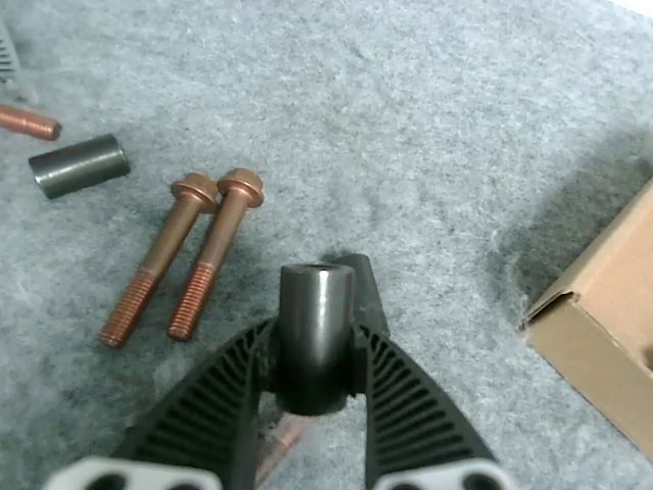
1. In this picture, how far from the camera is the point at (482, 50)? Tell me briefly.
The point at (482, 50) sits about 27.5 cm away.
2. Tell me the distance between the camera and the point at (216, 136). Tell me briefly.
Its depth is about 21.3 cm.
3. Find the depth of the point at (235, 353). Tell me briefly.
It's 10.6 cm away.
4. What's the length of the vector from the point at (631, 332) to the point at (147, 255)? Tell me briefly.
About 19.9 cm apart.
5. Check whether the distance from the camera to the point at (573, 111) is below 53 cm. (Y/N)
Y
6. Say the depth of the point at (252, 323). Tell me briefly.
Estimated at 17.2 cm.
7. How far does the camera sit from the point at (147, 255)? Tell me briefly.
Close to 17.2 cm.
